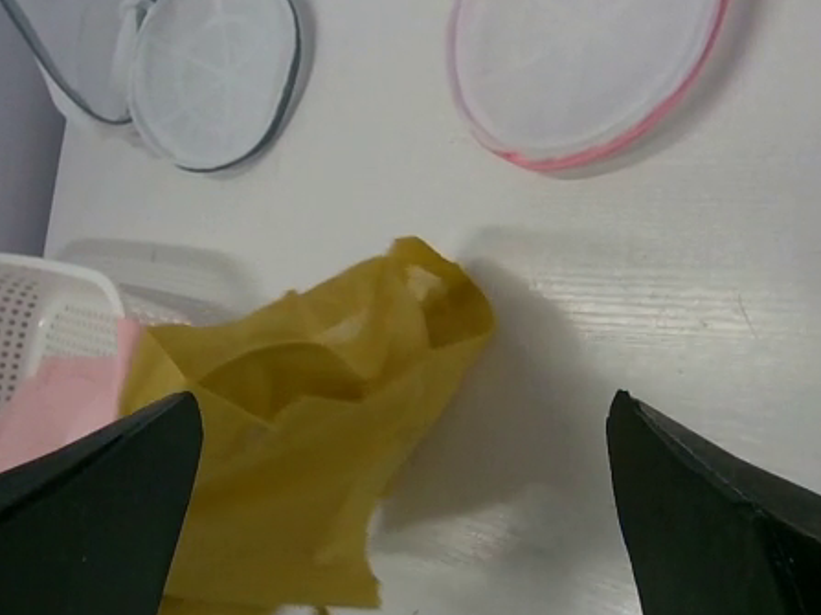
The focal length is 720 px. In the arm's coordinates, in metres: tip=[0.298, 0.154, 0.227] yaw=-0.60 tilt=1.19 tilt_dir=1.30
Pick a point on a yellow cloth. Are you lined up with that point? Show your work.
Yellow cloth: at (320, 390)
Going straight down, the gripper lands at: (732, 438)
Error right in the image ≈ -0.100 m
Error up in the image ≈ 0.017 m
Image right, in the arm's axes = (cos(yaw), sin(yaw)) = (cos(-0.60), sin(-0.60)) = (0.825, -0.565)
Image up, in the arm's axes = (-sin(yaw), cos(yaw)) = (0.565, 0.825)
Move = error right · image right + error up · image up = -0.100 · (0.825, -0.565) + 0.017 · (0.565, 0.825) = (-0.073, 0.071) m
Target = tip + move = (0.298, 0.154) + (-0.073, 0.071) = (0.225, 0.225) m
Length of the move = √((-0.073)² + 0.071²) = 0.102 m
Lined up (within 0.02 m)? 0.102 ≥ 0.02, so no
